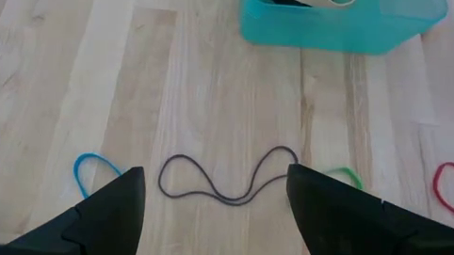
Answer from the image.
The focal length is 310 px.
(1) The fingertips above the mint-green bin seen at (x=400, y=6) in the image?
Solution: No.
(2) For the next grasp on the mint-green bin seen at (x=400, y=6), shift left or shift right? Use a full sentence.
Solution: Aligning the TCP with the mint-green bin seen at (x=400, y=6) requires a shift to the right.
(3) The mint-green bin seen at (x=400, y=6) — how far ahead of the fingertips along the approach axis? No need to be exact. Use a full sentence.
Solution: The gripper's remaining advance to be level with the mint-green bin seen at (x=400, y=6) is 10 inches.
